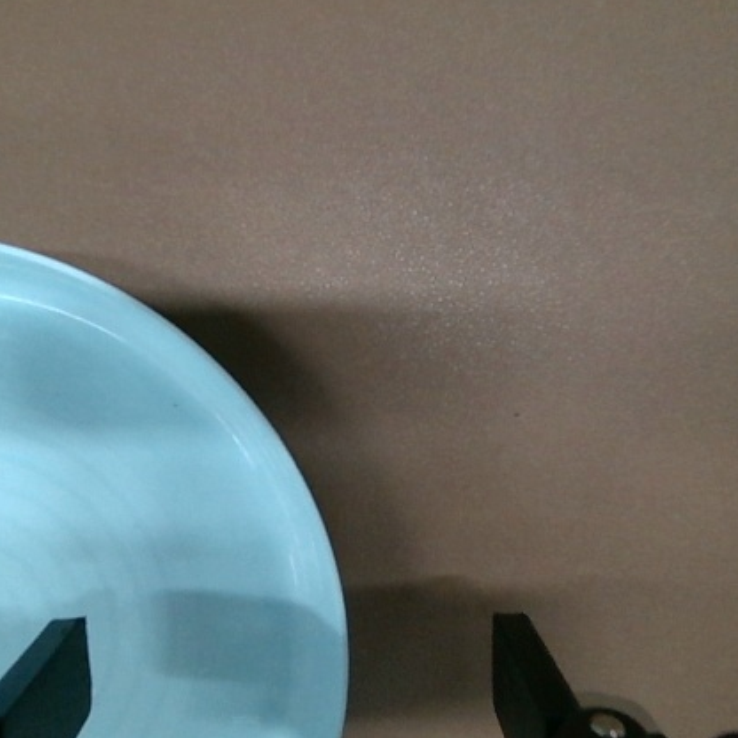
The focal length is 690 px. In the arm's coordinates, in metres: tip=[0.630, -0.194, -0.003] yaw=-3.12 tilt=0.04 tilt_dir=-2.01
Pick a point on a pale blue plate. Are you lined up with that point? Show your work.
Pale blue plate: at (6, 451)
Spot straight below the gripper: (291, 628)
Offset right in the picture ≈ -0.066 m
Offset up in the picture ≈ 0.044 m
Picture right, in the arm's axes = (cos(yaw), sin(yaw)) = (cos(-3.12), sin(-3.12)) = (-1.000, -0.022)
Picture up, in the arm's axes = (-sin(yaw), cos(yaw)) = (0.022, -1.000)
Move = offset right × picture right + offset up × picture up = -0.066 × (-1.000, -0.022) + 0.044 × (0.022, -1.000) = (0.067, -0.043) m
Target = tip + move = (0.630, -0.194) + (0.067, -0.043) = (0.697, -0.237) m
Distance to move = √(0.067² + (-0.043)²) = 0.080 m
Lined up (within 0.02 m)? 0.080 ≥ 0.02, so no
